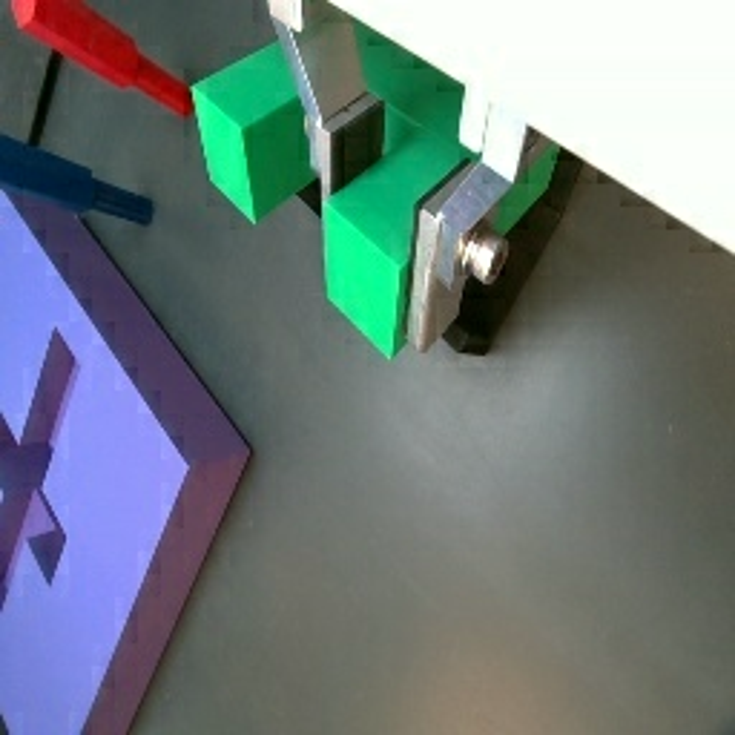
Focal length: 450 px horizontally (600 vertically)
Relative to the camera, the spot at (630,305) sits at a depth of 19.2 cm.
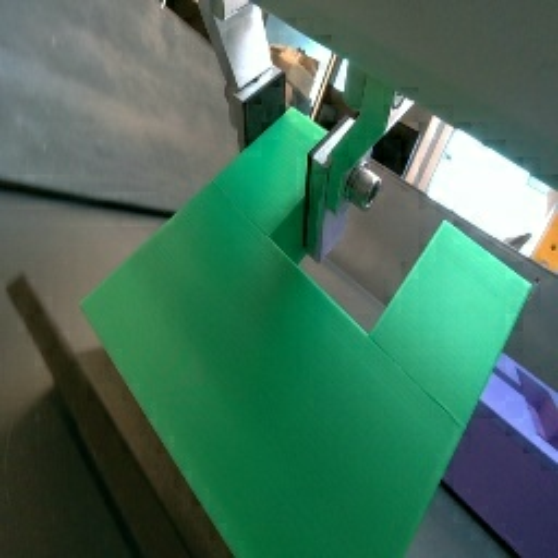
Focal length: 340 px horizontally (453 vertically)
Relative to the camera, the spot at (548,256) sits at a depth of 52.7 cm.
